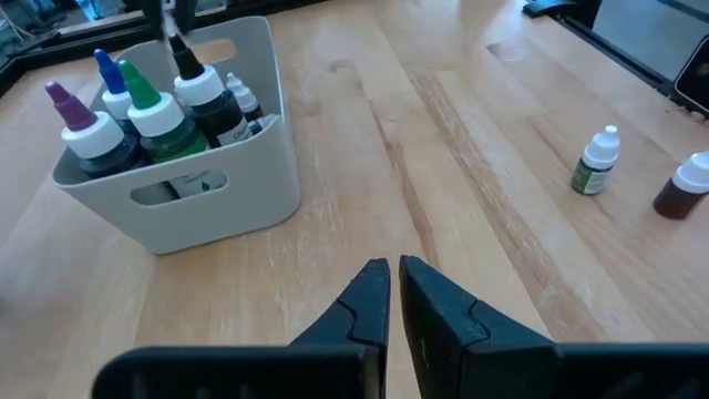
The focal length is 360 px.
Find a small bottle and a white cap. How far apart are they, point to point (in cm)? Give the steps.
Small bottle: pixel (599, 156), depth ≈ 21.8 cm
White cap: pixel (96, 139), depth ≈ 20.3 cm
Gap in the image plane ≈ 29.7 cm
Depth gap = 21.8 - 20.3 = 1.5 cm
Distance = √(gap in the image plane² + depth gap²) = √(29.7² + 1.5²) = 29.7 cm
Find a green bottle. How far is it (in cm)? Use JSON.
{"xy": [173, 140], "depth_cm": 21.5}
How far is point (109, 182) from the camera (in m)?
0.200
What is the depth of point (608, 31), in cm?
38.1
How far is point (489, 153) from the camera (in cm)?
28.4
